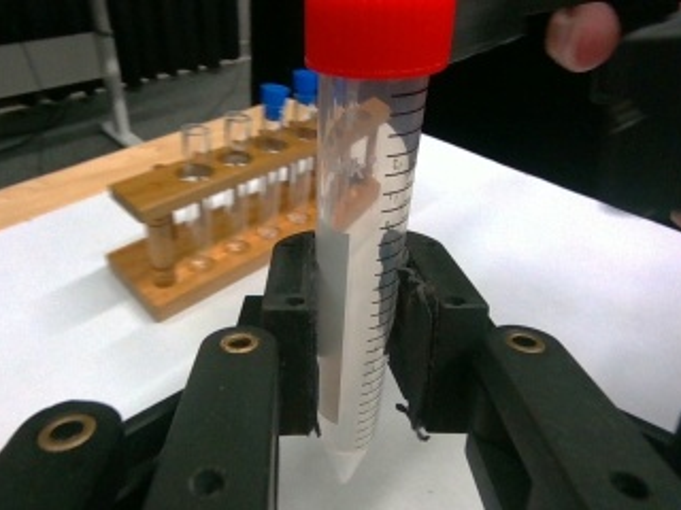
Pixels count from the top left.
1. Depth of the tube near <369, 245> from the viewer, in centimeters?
7.2
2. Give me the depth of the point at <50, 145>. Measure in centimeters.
167.7
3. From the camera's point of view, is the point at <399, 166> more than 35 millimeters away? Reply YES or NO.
YES
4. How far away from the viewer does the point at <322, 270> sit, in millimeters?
77
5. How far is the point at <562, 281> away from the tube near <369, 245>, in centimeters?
33.9
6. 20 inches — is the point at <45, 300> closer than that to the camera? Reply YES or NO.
YES
